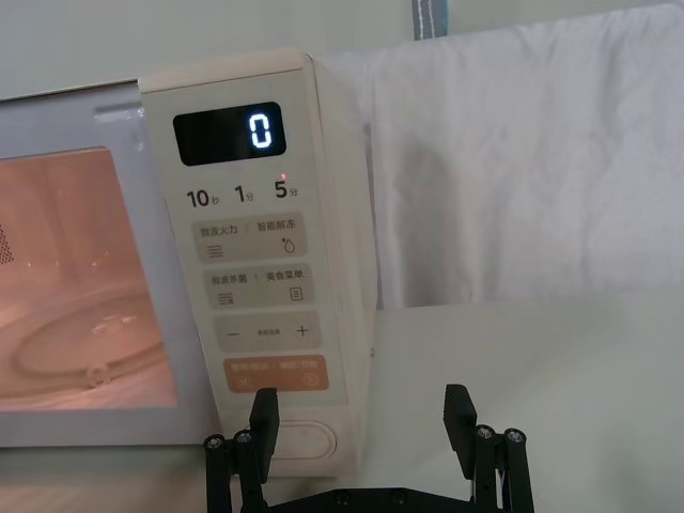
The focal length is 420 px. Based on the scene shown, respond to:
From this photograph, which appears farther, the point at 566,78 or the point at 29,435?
the point at 566,78

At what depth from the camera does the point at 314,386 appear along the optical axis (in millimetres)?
235

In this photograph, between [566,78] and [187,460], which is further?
[566,78]

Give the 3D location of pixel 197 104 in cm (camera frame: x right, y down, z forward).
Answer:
(-6.6, -7.1, 19.3)

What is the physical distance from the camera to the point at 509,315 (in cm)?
45.7

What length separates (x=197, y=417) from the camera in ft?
0.844

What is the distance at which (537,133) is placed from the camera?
1.633ft

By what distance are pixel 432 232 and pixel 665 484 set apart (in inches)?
13.87

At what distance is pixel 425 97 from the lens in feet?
1.639

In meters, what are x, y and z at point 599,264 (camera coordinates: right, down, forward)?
(0.329, 0.007, 0.532)

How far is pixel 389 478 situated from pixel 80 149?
261 millimetres

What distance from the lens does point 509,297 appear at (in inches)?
21.98

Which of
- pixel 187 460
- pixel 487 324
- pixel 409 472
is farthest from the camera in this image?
pixel 487 324

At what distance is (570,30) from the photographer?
46.5cm

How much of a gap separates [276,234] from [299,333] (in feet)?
0.182

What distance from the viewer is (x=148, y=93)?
0.635 feet

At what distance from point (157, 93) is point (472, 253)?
1.455 ft
